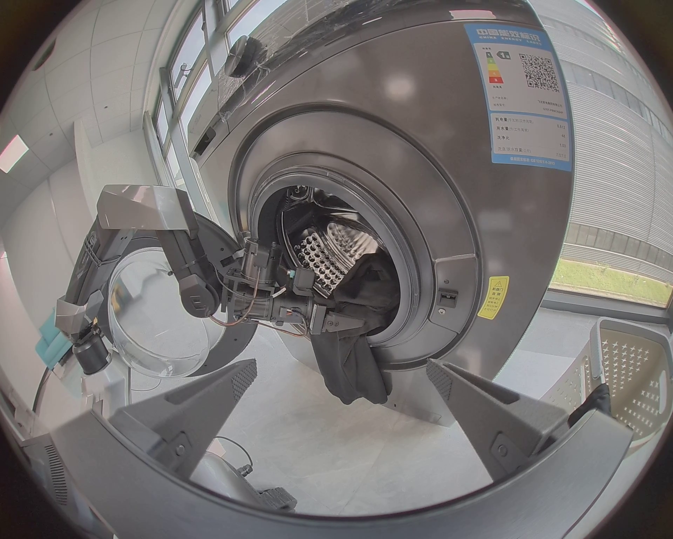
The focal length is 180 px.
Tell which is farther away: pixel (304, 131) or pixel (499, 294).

pixel (304, 131)

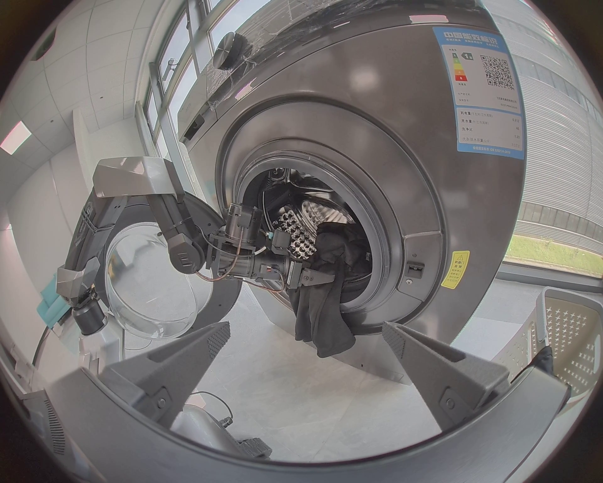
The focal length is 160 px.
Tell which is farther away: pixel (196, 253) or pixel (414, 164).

pixel (196, 253)

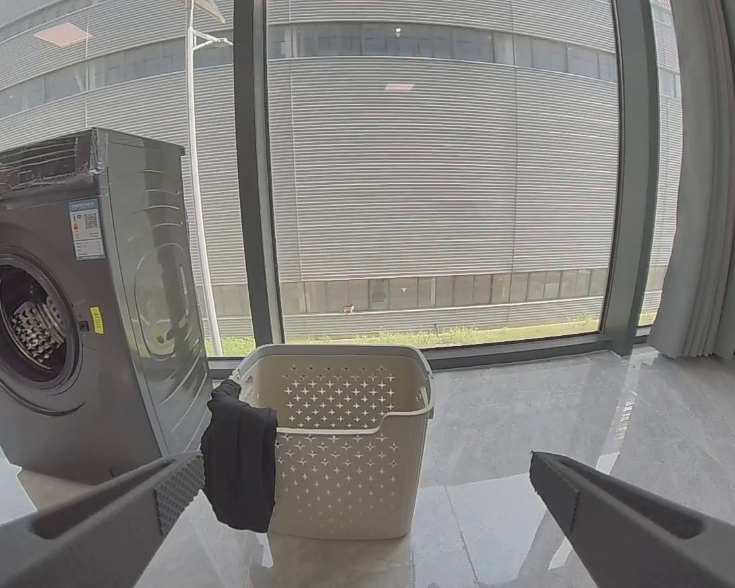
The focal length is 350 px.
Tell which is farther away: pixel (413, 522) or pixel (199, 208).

pixel (199, 208)

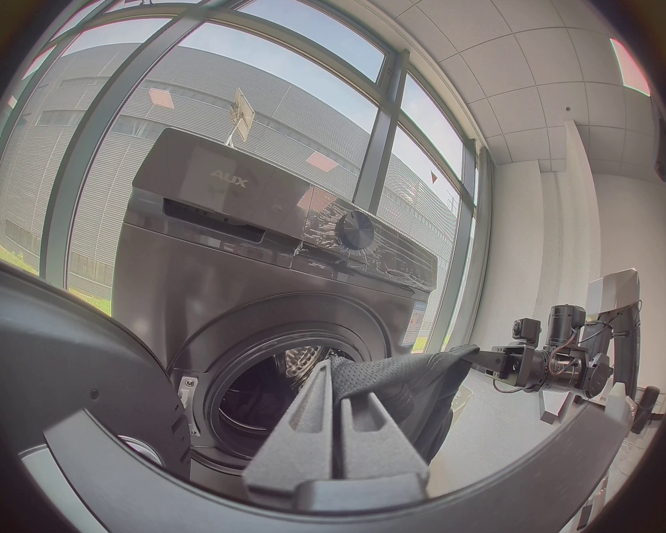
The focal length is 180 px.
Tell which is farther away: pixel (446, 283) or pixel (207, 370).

pixel (446, 283)

